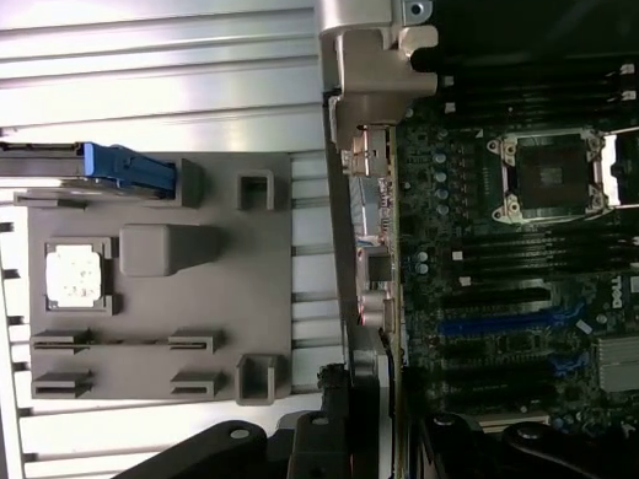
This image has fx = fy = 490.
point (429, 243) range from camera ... 38.7 centimeters
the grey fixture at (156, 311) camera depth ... 41.0 centimeters
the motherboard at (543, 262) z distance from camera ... 38.3 centimeters
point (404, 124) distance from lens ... 38.6 centimeters
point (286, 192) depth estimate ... 40.6 centimeters
